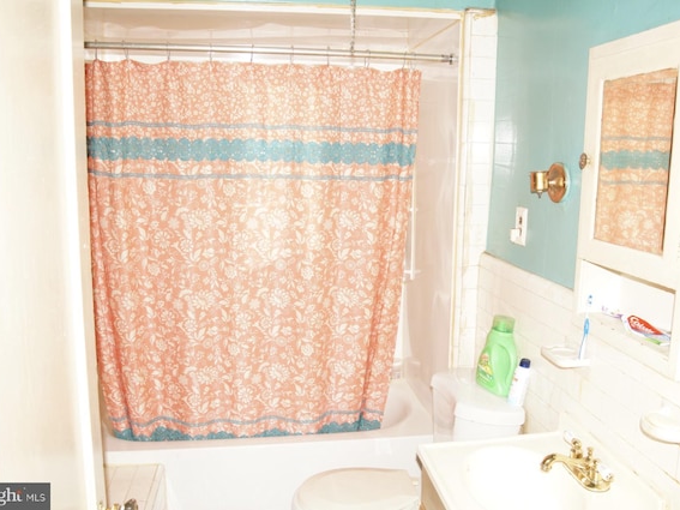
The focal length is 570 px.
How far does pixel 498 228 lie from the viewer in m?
2.35

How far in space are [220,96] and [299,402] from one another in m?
1.43

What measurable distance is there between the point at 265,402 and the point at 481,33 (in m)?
1.90

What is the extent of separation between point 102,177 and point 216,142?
0.50 m

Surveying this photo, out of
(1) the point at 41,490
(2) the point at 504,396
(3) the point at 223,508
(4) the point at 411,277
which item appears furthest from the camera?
(4) the point at 411,277

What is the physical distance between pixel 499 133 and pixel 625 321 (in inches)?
41.2

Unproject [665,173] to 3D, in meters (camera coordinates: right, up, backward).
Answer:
(0.76, 0.19, -1.30)

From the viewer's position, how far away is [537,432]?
1979 millimetres

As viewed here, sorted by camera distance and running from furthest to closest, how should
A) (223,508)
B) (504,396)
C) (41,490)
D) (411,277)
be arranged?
(411,277) > (223,508) > (504,396) > (41,490)

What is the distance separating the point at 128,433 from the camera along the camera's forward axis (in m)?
2.65

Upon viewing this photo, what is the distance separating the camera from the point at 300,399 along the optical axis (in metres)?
2.68

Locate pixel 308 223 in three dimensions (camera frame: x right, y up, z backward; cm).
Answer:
(-14, 14, -254)

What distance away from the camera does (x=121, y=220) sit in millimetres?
2445

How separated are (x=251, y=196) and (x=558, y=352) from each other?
1417 mm

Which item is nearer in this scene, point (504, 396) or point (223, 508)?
point (504, 396)

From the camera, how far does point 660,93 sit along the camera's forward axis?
4.32 ft

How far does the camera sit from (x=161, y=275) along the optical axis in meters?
2.51

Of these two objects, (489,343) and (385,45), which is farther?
(385,45)

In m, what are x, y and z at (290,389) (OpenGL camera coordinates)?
(-0.23, -0.64, -2.68)

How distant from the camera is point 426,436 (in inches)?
102

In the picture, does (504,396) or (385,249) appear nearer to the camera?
(504,396)

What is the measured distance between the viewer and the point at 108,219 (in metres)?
2.43

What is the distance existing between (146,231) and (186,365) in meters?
0.64
